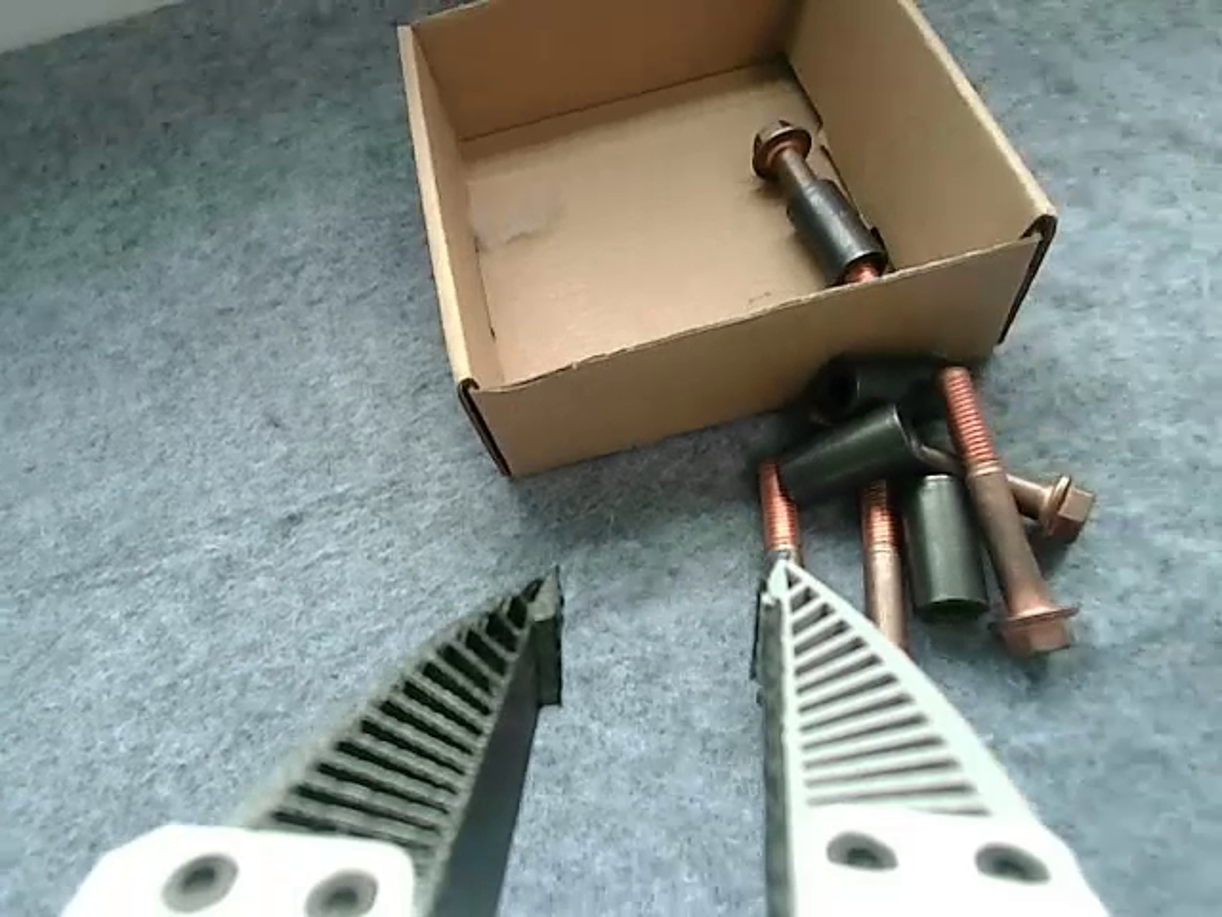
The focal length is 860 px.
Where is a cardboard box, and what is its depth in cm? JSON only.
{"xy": [634, 297], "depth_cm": 27.7}
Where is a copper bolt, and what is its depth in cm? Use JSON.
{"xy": [1033, 629], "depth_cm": 19.9}
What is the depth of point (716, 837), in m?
0.20
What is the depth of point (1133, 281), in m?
0.25
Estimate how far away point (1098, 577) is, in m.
0.22
